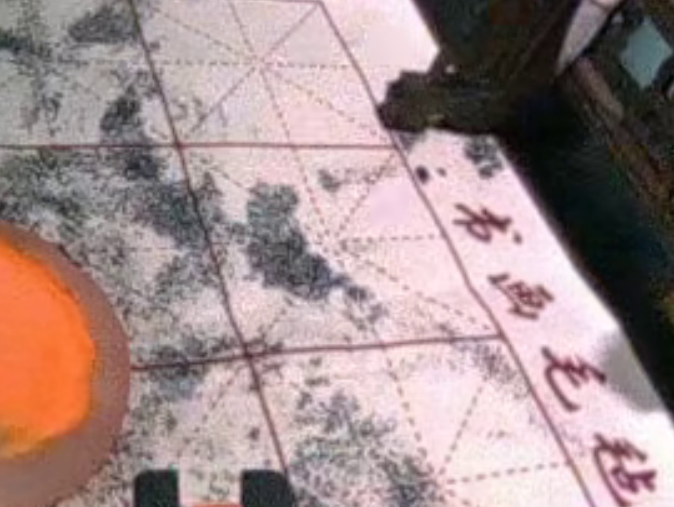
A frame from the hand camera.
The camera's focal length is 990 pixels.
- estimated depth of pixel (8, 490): 25.7 cm
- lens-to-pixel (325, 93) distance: 43.3 cm
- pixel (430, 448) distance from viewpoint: 33.1 cm
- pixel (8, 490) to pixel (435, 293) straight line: 17.9 cm
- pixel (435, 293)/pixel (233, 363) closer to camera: Pixel (233, 363)
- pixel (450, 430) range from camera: 33.8 cm
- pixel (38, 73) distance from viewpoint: 38.0 cm
